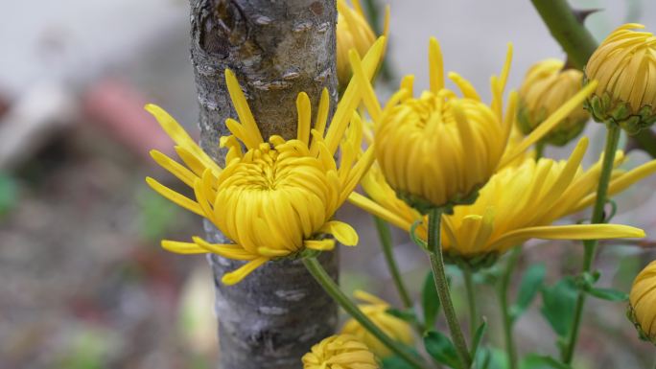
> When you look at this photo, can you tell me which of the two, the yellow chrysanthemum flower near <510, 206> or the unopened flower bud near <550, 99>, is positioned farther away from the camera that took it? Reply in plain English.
Of the two, the yellow chrysanthemum flower near <510, 206> and the unopened flower bud near <550, 99>, the farther is the unopened flower bud.
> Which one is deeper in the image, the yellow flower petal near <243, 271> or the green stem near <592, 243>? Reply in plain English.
Of the green stem near <592, 243> and the yellow flower petal near <243, 271>, the camera is farther from the green stem.
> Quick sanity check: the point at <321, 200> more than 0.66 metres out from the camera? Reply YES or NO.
NO
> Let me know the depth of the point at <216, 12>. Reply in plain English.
The distance between the lens and the point at <216, 12> is 0.327 metres.
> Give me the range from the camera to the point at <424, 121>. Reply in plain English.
The point at <424, 121> has a depth from the camera of 0.294 metres.
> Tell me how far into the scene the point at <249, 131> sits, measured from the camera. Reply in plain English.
Seen from the camera, the point at <249, 131> lies at a depth of 0.336 metres.
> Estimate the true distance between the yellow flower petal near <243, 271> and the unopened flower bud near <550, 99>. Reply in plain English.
The vector from the yellow flower petal near <243, 271> to the unopened flower bud near <550, 99> has a length of 0.134 metres.
